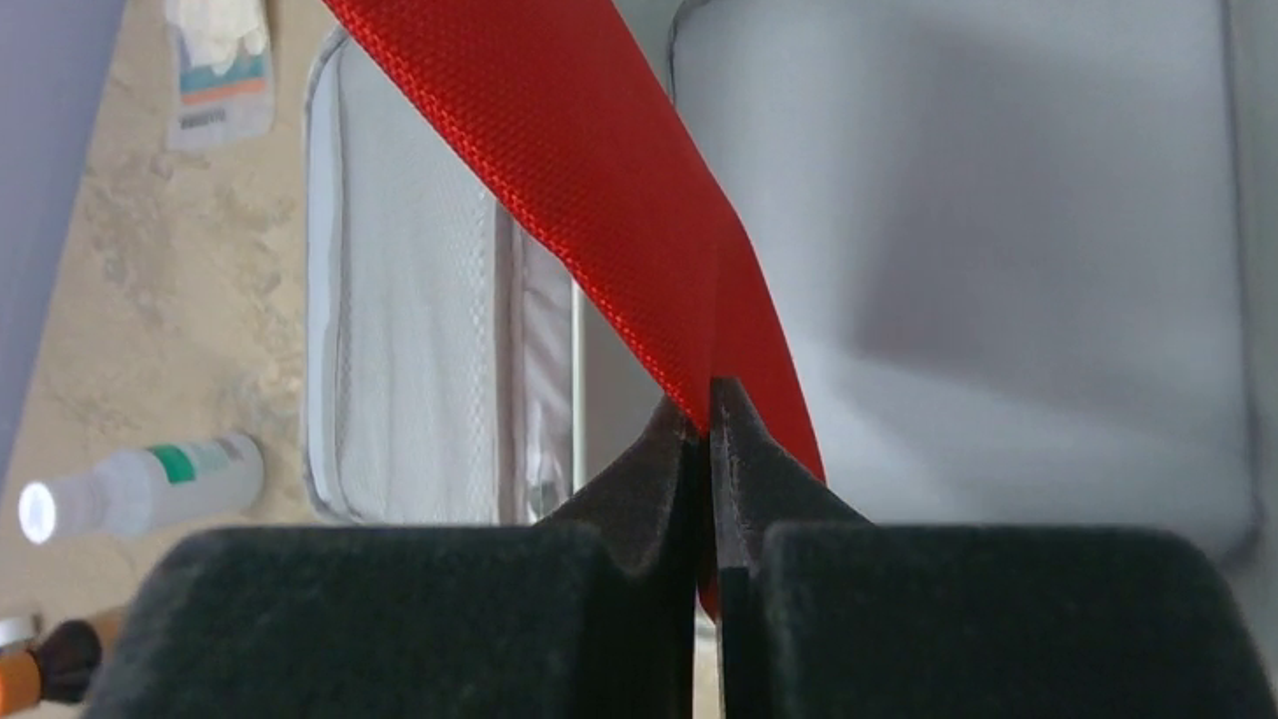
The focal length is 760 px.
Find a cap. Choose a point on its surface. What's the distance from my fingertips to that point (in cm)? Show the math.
Where the fingertips would meet: pixel (705, 388), depth ≈ 15.0 cm
Cap: pixel (62, 504), depth ≈ 34.6 cm
Ahead = object depth − fingertip depth = 34.6 − 15.0 = 19.6 cm
Right of the fingertips ≈ -29.9 cm
Down from the fingertips ≈ 7.4 cm
Straight-line distance = √(ahead² + right² + down²) = √(19.6² + (-29.9)² + 7.4²) = 36.5 cm
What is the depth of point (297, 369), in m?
0.424
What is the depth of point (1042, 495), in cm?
26.7
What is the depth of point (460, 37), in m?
0.092
